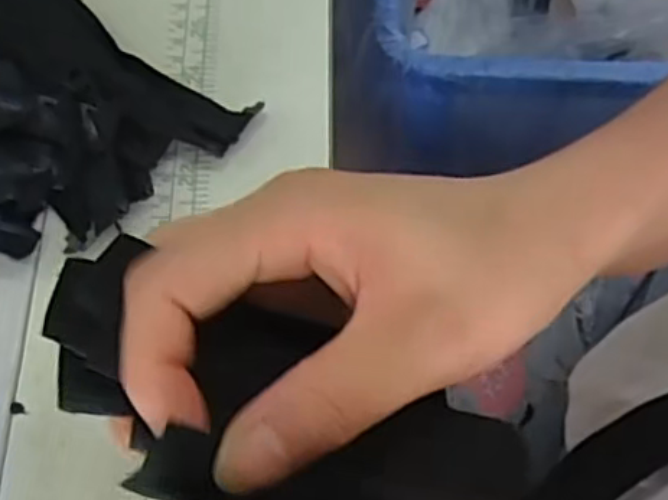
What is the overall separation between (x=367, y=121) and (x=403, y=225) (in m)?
0.424

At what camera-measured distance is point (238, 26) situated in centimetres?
36.7

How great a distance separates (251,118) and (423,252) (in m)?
0.158

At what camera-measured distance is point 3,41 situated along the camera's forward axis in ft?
1.140

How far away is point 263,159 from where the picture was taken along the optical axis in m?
0.337

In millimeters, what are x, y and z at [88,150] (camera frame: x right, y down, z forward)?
(-99, -40, 328)

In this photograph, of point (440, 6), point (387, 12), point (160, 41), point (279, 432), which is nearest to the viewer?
point (279, 432)

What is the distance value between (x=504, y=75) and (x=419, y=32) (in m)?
0.272

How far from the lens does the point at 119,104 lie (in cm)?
33.4

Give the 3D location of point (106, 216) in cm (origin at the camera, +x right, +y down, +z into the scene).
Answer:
(-8.7, -1.3, 31.0)

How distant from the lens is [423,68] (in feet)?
1.886

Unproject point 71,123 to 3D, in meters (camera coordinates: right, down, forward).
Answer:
(-0.106, -0.051, 0.328)

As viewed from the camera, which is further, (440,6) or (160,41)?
(440,6)

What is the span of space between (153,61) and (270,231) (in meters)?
0.189

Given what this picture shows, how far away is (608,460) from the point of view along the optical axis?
0.372 m

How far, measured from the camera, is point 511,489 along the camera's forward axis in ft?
0.732

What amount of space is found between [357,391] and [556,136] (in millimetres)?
460

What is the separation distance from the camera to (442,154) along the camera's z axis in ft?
2.066

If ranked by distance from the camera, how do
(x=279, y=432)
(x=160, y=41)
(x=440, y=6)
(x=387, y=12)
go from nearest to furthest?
(x=279, y=432), (x=160, y=41), (x=387, y=12), (x=440, y=6)

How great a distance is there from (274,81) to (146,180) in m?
0.071

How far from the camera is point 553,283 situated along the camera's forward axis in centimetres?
21.3
